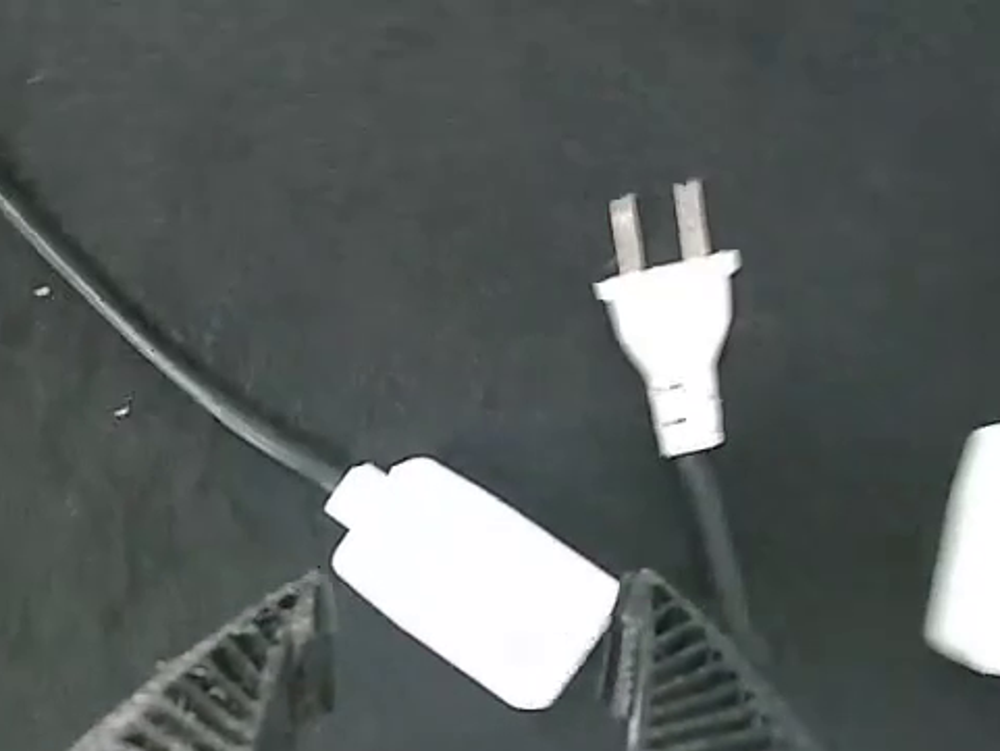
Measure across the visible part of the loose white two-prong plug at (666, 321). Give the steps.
Physical size ≈ 2.4 cm
Opposite edges: (620, 341), (730, 296)
Size in pixels = sqrt((730 - 620)^2 + (341 - 296)^2) = 119 px
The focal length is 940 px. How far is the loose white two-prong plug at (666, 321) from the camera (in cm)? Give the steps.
Depth = focal length * physical size / size in pixels = 940 * 2.4 / 119 = 19.0 cm
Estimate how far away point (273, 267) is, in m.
0.197
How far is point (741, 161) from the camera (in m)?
0.194
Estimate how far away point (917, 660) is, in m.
0.200
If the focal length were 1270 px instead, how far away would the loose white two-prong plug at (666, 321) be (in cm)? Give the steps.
Depth = focal length * physical size / size in pixels = 1270 * 2.4 / 119 = 25.6 cm
